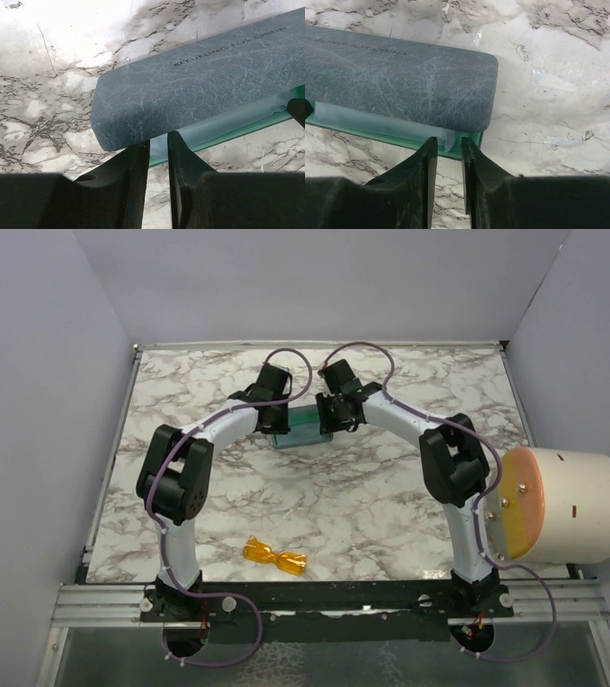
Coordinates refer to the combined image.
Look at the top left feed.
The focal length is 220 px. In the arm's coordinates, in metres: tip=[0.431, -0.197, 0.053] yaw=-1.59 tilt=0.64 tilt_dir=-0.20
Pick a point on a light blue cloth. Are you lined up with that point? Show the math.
Light blue cloth: pixel (218, 125)
Spot straight below the gripper: (154, 119)
Error right in the image ≈ 0.054 m
Error up in the image ≈ -0.007 m
Image right, in the arm's axes = (cos(yaw), sin(yaw)) = (cos(-1.59), sin(-1.59)) = (-0.019, -1.000)
Image up, in the arm's axes = (-sin(yaw), cos(yaw)) = (1.000, -0.019)
Move = error right × image right + error up × image up = 0.054 × (-0.019, -1.000) + (-0.007) × (1.000, -0.019) = (-0.008, -0.054) m
New position = tip + move = (0.431, -0.197) + (-0.008, -0.054) = (0.423, -0.251) m
Length of the move = √((-0.008)² + (-0.054)²) = 0.055 m
Lined up (within 0.02 m)? 0.055 ≥ 0.02, so no
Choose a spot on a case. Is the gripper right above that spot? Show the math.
Case: pixel (237, 69)
Spot straight below the gripper: (154, 119)
Error right in the image ≈ 0.030 m
Error up in the image ≈ 0.047 m
Image right, in the arm's axes = (cos(yaw), sin(yaw)) = (cos(-1.59), sin(-1.59)) = (-0.019, -1.000)
Image up, in the arm's axes = (-sin(yaw), cos(yaw)) = (1.000, -0.019)
Move = error right × image right + error up × image up = 0.030 × (-0.019, -1.000) + 0.047 × (1.000, -0.019) = (0.046, -0.031) m
New position = tip + move = (0.431, -0.197) + (0.046, -0.031) = (0.477, -0.228) m
Length of the move = √(0.046² + (-0.031)²) = 0.055 m
Lined up (within 0.02 m)? 0.055 ≥ 0.02, so no
